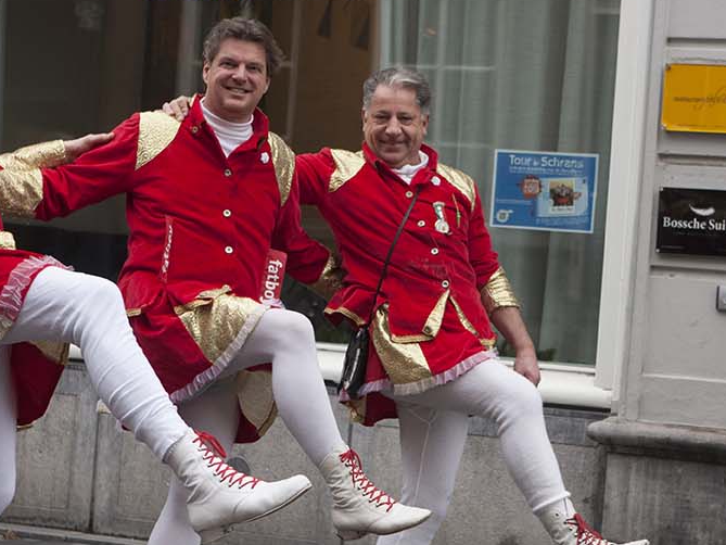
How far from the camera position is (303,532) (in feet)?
27.0

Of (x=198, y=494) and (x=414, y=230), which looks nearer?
(x=198, y=494)

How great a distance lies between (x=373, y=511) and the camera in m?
5.01

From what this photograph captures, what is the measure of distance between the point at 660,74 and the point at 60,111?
3.31 metres

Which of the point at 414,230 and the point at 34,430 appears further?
the point at 34,430

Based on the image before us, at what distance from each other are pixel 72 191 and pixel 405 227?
3.41 feet

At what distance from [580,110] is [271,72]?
295 centimetres

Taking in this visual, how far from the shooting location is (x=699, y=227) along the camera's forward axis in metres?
7.42

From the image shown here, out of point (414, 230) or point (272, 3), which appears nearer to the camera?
point (414, 230)

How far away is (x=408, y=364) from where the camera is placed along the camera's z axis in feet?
18.2

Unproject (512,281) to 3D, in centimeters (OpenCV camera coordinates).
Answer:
(68, 4, 828)

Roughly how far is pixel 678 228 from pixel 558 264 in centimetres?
86

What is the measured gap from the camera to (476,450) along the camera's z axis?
7.87m

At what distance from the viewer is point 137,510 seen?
8.54 metres

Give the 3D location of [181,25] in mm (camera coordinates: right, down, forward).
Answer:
(-884, -1206, 8975)

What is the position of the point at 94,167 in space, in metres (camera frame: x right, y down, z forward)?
(-0.79, -0.31, 5.43)

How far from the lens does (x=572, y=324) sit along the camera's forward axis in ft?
26.8

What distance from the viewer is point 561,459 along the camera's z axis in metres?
7.75

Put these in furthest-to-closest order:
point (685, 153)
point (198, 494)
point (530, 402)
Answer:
point (685, 153) → point (530, 402) → point (198, 494)

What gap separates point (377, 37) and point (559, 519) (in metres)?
3.79

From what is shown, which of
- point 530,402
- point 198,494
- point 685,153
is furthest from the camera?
point 685,153

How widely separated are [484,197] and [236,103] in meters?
3.10

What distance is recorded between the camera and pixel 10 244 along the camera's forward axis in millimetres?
4977
